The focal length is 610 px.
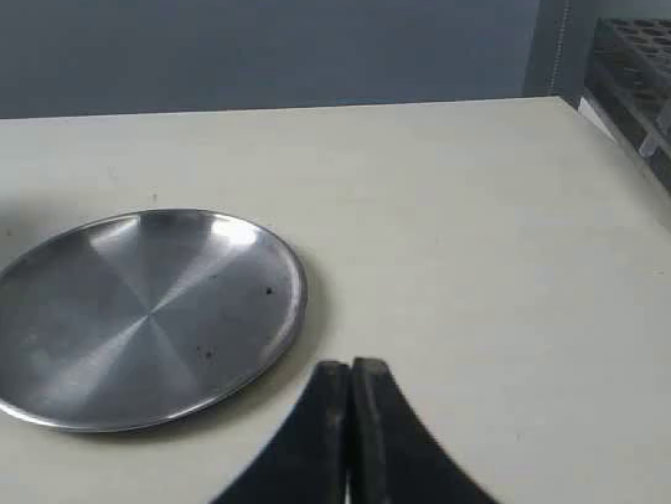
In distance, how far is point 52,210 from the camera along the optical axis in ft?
1.630

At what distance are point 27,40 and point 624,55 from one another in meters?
0.748

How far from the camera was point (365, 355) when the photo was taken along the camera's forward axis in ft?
1.203

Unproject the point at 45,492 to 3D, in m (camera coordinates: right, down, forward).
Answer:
(-0.135, 0.112, 0.295)

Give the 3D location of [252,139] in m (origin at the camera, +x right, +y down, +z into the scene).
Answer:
(-0.082, -0.111, 0.608)

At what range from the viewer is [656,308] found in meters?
0.404

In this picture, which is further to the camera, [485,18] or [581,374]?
[485,18]

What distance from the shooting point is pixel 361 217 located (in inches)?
19.39

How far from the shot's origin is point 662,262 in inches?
17.53

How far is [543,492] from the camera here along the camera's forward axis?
294 millimetres

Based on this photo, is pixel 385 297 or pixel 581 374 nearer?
pixel 581 374

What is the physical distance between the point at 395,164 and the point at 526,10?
57.2 centimetres

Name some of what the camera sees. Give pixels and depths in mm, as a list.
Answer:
- plate (132, 315): 392 mm

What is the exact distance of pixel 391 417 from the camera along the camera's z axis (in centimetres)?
9.2

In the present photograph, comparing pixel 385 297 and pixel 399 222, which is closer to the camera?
pixel 385 297

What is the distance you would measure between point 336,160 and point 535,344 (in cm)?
27.2

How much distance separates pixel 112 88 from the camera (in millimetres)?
901

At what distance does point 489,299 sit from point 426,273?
0.048 meters
